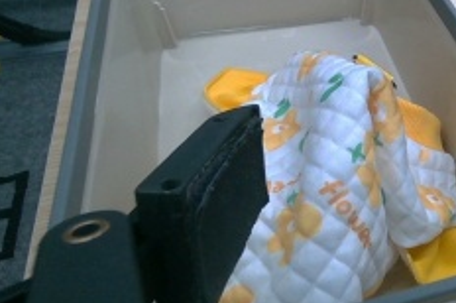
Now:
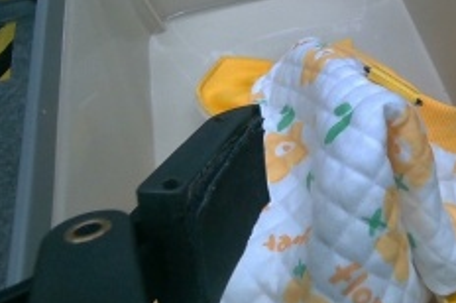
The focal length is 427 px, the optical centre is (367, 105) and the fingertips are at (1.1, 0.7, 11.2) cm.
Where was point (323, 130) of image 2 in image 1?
[318, 96]
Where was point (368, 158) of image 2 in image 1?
[354, 105]
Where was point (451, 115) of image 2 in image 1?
[419, 113]
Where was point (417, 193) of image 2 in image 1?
[389, 148]
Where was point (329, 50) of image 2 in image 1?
[323, 52]
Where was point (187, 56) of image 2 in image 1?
[196, 67]
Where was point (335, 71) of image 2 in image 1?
[328, 62]
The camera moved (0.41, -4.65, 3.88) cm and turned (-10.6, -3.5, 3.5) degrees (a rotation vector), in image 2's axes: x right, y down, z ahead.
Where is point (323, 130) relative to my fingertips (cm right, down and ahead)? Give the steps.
Match in image 1: (318, 96)
Lens distortion: small
Corrected for the turn = (318, 96) rotated by (10.6, 3.5, -3.5) degrees = (341, 18)
Shift in y = 18 - 130 = -112 px
Pixels from centre = 18 - 105 = -87 px
Depth = (focal length · move down - pixels from centre · move ahead) / shift = (427 · (-4.65) - (-87) · 3.88) / (-112) = (-1985.55 - (-337.56)) / (-112) = -1647.99 / (-112) = 14.7 cm
Right of the camera = (x - centre x) · depth / focal length = (323 - 367) · 14.7 / 427 = -1.5 cm
Down from the camera = (y - centre y) · depth / focal length = (130 - 105) · 14.7 / 427 = 0.9 cm
Offset = (right, down, depth) - fingertips = (-1.5, 0.9, 14.7) - (1.1, 0.7, 11.2) = (-2.6, 0.2, 3.5) cm
Would the fingertips close on that exact spot? no
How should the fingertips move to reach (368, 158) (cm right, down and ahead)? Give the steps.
Match in image 1: (354, 105)
Lens distortion: small
Corrected for the turn = (354, 105) rotated by (10.6, 3.5, -3.5) degrees = (378, 25)
Shift in y = 25 - 158 = -133 px
Pixels from centre = 25 - 105 = -80 px
Depth = (focal length · move down - pixels from centre · move ahead) / shift = (427 · (-4.65) - (-80) · 3.88) / (-133) = (-1985.55 - (-310.4)) / (-133) = -1675.15 / (-133) = 12.6 cm
Right of the camera = (x - centre x) · depth / focal length = (368 - 367) · 12.6 / 427 = 0.0 cm
Down from the camera = (y - centre y) · depth / focal length = (158 - 105) · 12.6 / 427 = 1.6 cm
Offset = (right, down, depth) - fingertips = (0.0, 1.6, 12.6) - (1.1, 0.7, 11.2) = (-1.1, 0.9, 1.4) cm
Would the fingertips close on that exact spot? maybe
